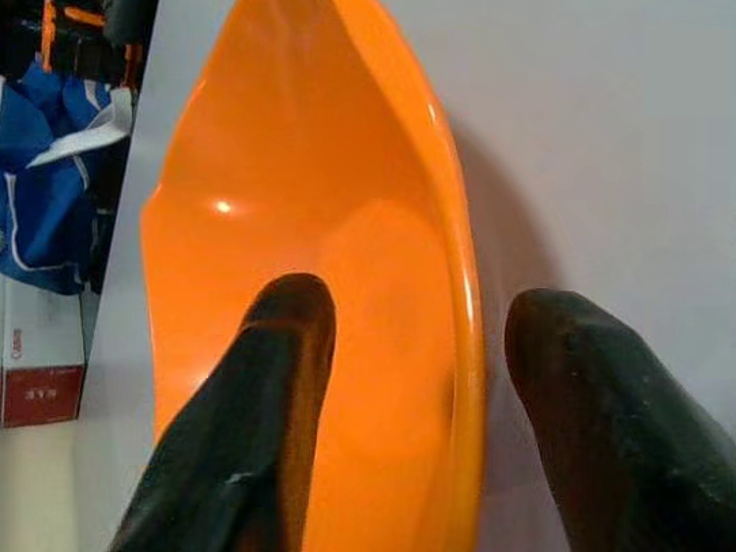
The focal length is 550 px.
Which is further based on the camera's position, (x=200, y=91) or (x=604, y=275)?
(x=200, y=91)

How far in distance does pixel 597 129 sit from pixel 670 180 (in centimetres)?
1.9

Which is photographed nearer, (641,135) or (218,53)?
(641,135)

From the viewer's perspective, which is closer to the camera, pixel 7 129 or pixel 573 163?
pixel 573 163

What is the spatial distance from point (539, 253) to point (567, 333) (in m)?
0.041

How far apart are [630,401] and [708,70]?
0.199ft

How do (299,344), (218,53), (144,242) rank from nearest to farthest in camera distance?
(299,344) → (218,53) → (144,242)

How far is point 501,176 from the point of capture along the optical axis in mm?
127

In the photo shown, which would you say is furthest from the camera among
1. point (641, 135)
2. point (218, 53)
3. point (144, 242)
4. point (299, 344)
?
point (144, 242)

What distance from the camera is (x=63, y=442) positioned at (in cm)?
90.6

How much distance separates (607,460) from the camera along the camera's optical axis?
64mm

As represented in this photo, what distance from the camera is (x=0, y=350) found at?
31.83 inches

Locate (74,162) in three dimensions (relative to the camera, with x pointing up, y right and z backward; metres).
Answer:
(0.133, -0.343, -0.648)

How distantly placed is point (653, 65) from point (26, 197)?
71.5 centimetres

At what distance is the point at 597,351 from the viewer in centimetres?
7.3

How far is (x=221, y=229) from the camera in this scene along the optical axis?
0.764 ft

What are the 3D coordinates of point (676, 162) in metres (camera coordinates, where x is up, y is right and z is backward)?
(0.020, 0.053, -0.092)

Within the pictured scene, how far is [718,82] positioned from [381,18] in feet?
0.199

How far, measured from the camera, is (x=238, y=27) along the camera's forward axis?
0.165 metres

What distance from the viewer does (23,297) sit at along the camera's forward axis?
87.0 centimetres

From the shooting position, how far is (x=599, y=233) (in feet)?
0.340

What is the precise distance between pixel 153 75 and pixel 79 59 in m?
0.168

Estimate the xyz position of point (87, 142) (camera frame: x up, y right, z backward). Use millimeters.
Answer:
(153, -318, -629)
